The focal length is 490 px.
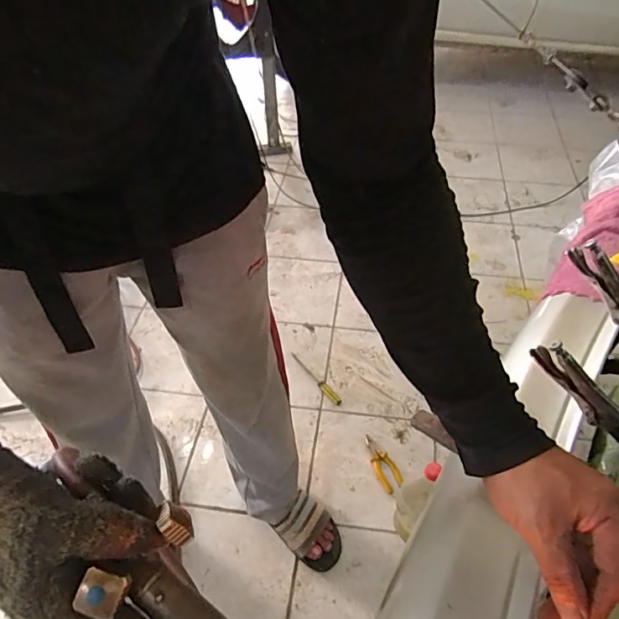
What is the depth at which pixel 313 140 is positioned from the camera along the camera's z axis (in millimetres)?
395

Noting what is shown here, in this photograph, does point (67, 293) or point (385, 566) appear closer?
point (67, 293)

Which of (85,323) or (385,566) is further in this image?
(385,566)

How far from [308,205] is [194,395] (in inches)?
37.08

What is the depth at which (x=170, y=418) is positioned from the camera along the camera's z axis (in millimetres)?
1297

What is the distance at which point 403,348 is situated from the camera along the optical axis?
391 millimetres

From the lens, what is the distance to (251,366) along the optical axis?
70.2 cm

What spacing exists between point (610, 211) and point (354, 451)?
766 mm

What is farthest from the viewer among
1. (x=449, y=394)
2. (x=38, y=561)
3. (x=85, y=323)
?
(x=85, y=323)

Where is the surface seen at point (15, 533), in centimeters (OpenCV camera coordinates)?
(-15.0, 11.5, 24.2)

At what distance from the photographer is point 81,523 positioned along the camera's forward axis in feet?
0.817

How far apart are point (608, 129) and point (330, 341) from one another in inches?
70.16

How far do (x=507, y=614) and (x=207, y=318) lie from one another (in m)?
0.461

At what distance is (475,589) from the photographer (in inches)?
15.77

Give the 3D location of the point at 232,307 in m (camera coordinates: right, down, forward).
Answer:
(-0.099, 0.002, 0.637)

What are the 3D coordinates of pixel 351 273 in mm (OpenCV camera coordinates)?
(34, -27, 408)

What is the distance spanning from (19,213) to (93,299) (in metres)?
0.128

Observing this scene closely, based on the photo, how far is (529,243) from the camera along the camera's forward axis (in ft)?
5.709

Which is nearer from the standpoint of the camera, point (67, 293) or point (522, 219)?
point (67, 293)

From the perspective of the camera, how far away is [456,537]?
447mm

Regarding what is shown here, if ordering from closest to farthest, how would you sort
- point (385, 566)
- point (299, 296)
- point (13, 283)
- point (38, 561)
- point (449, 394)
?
1. point (38, 561)
2. point (449, 394)
3. point (13, 283)
4. point (385, 566)
5. point (299, 296)

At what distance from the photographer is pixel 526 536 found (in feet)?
1.028

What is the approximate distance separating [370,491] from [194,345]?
2.225ft
